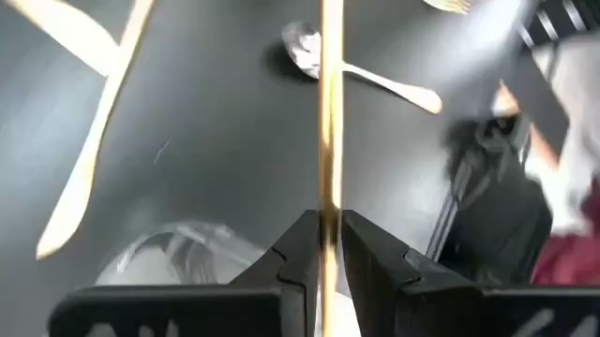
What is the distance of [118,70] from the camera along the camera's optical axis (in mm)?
184

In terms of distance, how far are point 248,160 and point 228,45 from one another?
0.086 metres

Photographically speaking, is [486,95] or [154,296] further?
[486,95]

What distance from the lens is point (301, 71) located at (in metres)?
0.252

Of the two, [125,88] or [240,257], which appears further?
[240,257]

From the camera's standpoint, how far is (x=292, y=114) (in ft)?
0.813

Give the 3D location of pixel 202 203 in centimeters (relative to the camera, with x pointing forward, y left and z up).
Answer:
(21.1, 7.0, -2.2)

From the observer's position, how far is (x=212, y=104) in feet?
0.705

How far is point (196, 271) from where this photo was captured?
0.207 metres

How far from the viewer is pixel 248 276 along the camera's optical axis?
0.061 meters

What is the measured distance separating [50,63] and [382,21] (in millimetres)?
272

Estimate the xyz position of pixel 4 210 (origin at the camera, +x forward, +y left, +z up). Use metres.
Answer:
(0.159, 0.158, -0.020)

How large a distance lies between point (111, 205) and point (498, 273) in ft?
2.031

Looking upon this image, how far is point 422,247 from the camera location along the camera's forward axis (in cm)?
32.2

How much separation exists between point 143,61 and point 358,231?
182mm

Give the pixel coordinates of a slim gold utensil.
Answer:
(327, 111)

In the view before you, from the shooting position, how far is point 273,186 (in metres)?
0.238

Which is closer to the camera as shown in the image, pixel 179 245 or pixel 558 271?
pixel 179 245
